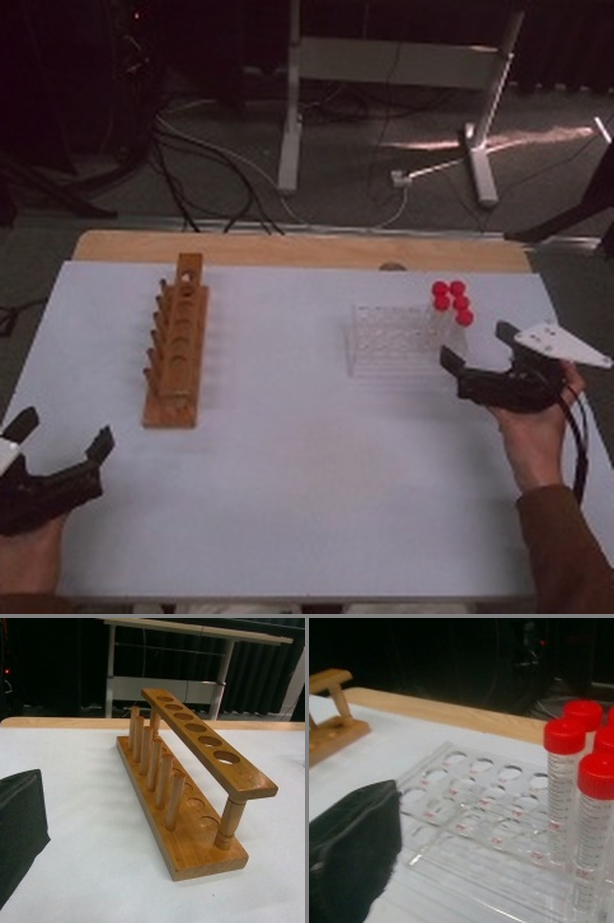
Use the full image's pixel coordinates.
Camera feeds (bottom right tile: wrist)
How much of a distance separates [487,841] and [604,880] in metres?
0.07

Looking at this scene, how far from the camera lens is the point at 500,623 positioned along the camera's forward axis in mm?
1409

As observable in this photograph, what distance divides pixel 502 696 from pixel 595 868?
155.7cm

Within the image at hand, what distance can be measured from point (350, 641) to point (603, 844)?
1532mm

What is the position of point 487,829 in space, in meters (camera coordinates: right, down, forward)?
(0.016, 0.034, 0.182)

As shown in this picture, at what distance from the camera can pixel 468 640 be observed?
149.1cm

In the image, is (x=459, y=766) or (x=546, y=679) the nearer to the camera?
(x=459, y=766)

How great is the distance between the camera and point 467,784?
8.58 inches

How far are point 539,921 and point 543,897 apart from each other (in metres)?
0.02

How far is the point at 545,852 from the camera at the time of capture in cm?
16.0

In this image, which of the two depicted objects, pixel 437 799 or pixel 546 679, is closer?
pixel 437 799

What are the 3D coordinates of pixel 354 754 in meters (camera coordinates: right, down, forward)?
(-0.131, -0.020, 0.421)

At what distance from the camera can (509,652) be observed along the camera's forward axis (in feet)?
4.98

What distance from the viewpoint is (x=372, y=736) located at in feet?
1.51

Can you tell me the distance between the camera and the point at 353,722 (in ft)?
1.52

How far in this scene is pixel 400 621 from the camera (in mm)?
1517

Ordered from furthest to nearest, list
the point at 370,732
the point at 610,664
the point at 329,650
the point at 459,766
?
the point at 610,664 → the point at 329,650 → the point at 370,732 → the point at 459,766
